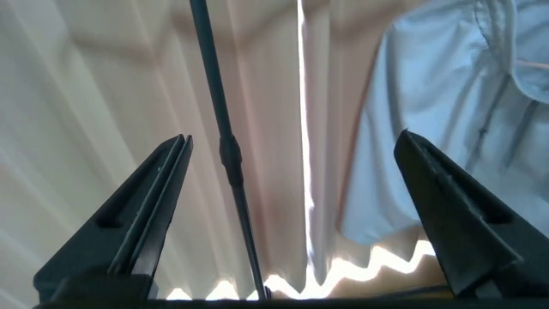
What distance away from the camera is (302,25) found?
0.50 m

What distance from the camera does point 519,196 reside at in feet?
1.74

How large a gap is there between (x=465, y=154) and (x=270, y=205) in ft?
1.69

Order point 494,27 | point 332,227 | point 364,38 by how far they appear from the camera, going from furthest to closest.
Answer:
point 332,227
point 364,38
point 494,27

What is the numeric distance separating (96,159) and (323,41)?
566 millimetres

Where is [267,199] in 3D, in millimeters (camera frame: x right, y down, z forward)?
(-11, 140, 834)

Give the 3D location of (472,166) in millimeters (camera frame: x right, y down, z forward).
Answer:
(391, 27, 539)

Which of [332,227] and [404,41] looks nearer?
[404,41]

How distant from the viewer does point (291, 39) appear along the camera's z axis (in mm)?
520

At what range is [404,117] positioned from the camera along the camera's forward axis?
55.6cm

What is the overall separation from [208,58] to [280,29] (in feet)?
0.63

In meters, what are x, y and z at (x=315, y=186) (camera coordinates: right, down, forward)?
(0.126, 0.097, 0.796)

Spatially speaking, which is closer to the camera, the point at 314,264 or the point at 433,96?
the point at 433,96

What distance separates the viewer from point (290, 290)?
1.12 m

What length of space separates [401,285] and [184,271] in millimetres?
826

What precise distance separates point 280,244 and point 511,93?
757mm

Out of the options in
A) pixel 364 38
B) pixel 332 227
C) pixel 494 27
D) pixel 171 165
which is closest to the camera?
pixel 171 165

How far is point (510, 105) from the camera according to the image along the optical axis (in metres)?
0.45

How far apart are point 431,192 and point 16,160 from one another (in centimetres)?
78.3

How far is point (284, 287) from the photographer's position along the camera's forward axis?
44.17 inches

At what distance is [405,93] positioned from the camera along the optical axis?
53.0 cm

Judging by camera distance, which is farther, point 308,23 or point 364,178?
point 364,178

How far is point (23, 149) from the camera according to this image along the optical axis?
1.955ft
